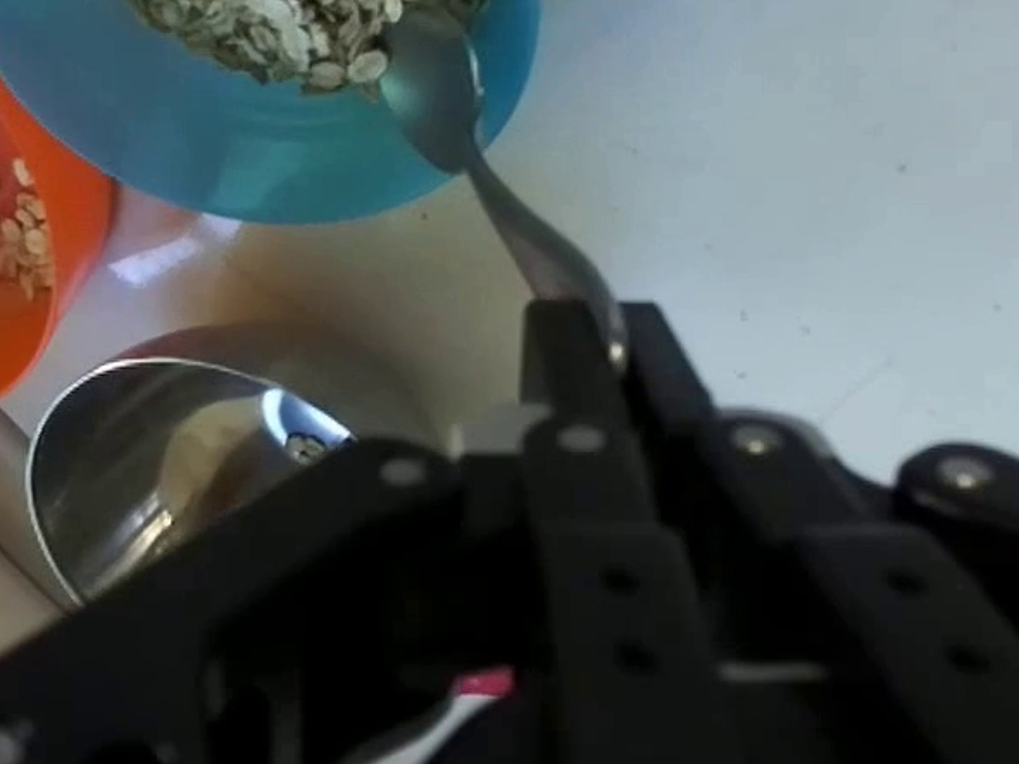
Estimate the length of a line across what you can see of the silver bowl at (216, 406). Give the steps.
Actual size ≈ 10.0 cm
Edges: (30, 511), (368, 354)
Apparent size = sqrt((368 - 30)^2 + (511 - 354)^2) = 373 px
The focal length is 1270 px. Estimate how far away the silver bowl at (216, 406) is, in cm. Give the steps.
Distance = focal length * actual size / apparent size = 1270 * 10.0 / 373 = 34.0 cm
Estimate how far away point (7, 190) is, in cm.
37.1
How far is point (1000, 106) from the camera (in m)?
0.271
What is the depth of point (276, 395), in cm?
35.2
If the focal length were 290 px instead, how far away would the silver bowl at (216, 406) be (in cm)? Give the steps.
Distance = focal length * actual size / apparent size = 290 * 10.0 / 373 = 7.8 cm
